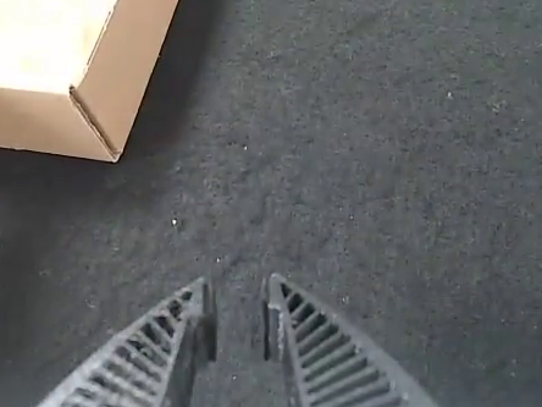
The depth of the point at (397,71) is 25.9 centimetres.
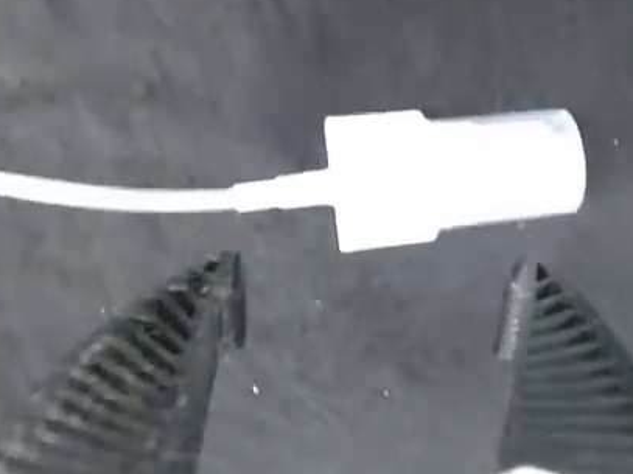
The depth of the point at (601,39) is 12.3 centimetres.
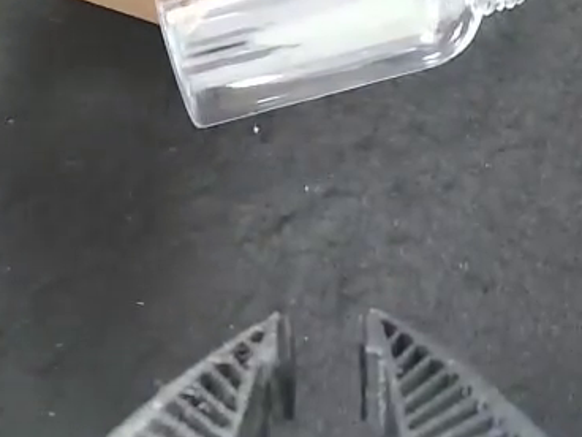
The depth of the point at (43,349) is 21.1 centimetres.
